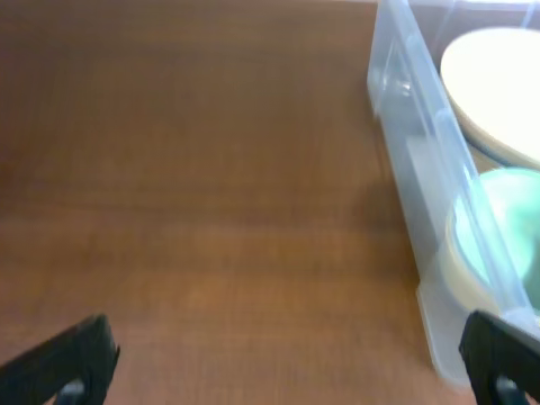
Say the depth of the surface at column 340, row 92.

43.3 cm

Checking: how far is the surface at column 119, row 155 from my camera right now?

37.7 cm

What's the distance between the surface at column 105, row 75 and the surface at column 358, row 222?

34.4 cm

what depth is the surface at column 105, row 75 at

44.7 cm

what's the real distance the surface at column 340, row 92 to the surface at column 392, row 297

25.2 cm

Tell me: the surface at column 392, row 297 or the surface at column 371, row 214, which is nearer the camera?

the surface at column 392, row 297

